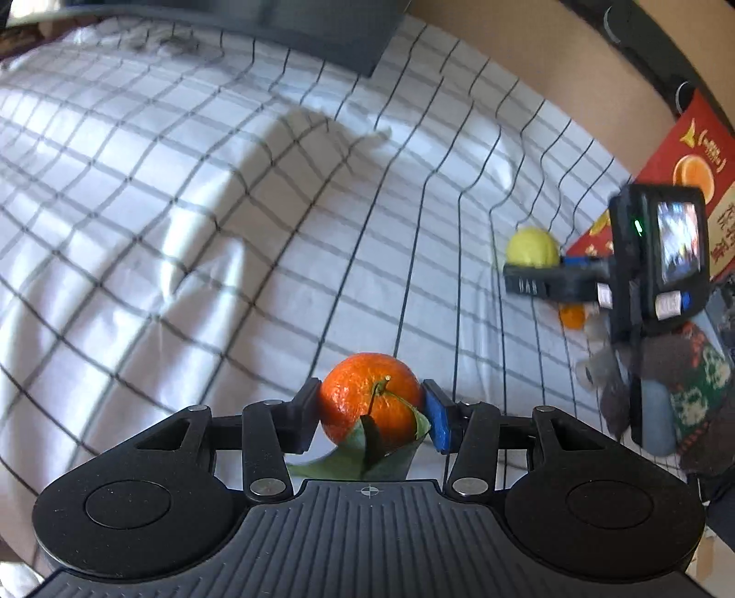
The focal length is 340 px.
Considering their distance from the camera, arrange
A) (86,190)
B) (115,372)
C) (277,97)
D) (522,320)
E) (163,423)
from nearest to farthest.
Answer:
(163,423) < (115,372) < (86,190) < (277,97) < (522,320)

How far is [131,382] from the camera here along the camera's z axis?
13.5cm

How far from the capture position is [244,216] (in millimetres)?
218

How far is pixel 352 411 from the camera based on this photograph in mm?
122

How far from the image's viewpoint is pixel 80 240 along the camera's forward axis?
0.153 m

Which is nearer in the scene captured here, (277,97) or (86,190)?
(86,190)

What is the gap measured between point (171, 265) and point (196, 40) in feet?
1.205

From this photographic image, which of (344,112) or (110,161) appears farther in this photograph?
(344,112)

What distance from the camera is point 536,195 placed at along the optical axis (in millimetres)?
408

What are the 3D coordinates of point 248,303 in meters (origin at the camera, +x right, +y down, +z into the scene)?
(-0.069, -0.001, 0.191)

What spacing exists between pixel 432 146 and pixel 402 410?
1.088 ft

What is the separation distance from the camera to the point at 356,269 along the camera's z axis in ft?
0.812

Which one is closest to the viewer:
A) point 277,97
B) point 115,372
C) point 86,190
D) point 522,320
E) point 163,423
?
point 163,423

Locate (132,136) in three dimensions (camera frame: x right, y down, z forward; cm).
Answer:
(-17.5, -12.5, 18.9)

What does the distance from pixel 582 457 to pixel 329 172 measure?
0.294 m

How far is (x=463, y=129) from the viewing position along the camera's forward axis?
0.372m

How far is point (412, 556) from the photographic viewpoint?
1.74 inches

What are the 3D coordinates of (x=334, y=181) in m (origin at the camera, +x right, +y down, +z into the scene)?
(-0.031, -0.112, 0.298)

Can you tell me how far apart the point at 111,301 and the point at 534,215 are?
46.7cm

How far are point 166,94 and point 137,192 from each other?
0.108 meters

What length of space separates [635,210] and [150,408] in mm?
272

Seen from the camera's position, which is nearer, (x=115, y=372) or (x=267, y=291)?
(x=115, y=372)

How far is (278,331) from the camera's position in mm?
192
